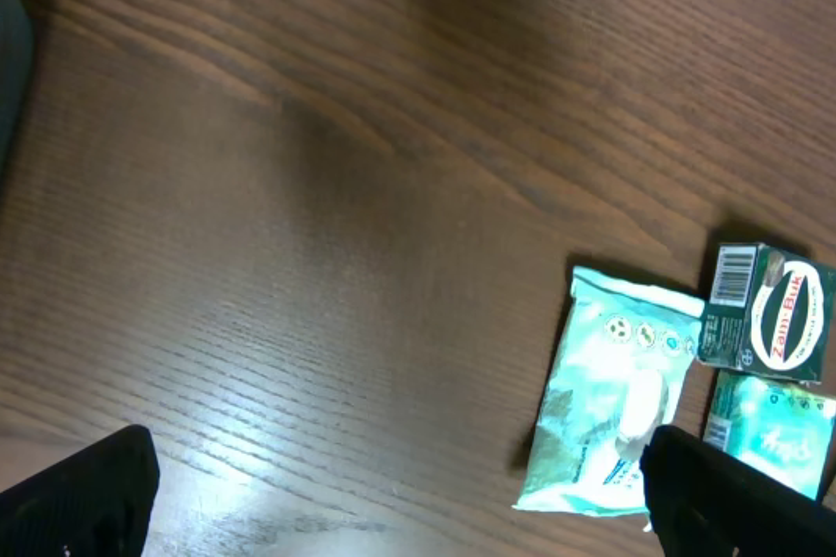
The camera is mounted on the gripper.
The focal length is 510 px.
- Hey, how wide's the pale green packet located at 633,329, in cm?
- 6.0 centimeters.
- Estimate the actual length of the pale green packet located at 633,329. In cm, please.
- 11.7 centimeters.
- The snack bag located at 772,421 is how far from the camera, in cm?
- 25.4 centimeters.
